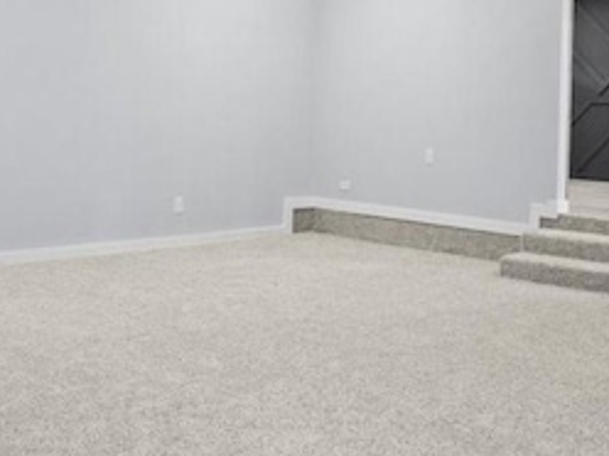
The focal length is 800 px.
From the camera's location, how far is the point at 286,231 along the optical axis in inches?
302

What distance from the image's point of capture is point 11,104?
5899mm

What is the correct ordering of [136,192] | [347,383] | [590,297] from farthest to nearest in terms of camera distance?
[136,192] > [590,297] > [347,383]

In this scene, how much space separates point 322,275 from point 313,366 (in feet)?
6.87

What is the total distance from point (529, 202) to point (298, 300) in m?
2.33

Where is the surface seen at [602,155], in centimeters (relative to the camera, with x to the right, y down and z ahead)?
(367, -88, 948)

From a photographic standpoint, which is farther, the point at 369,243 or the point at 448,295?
the point at 369,243

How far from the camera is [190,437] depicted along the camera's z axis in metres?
2.80

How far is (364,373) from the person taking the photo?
345cm

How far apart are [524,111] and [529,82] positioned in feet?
0.78

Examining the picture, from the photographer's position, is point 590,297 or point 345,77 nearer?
point 590,297

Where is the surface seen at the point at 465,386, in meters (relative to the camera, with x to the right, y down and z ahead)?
(0.66, 0.62, 3.27)

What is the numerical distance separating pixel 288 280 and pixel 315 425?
260cm

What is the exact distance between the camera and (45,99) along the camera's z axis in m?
6.06

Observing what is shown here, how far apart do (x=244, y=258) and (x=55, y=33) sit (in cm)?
219

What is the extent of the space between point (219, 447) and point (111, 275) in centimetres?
309

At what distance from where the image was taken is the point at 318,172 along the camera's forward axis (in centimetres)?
780

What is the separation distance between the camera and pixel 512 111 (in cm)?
625

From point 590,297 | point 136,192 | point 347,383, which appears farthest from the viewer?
point 136,192

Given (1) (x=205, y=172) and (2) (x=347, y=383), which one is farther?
(1) (x=205, y=172)

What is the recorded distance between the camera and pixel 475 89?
255 inches

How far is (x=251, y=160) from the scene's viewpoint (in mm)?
7353

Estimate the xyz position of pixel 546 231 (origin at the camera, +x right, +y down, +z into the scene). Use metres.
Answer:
(1.83, 0.02, 5.91)
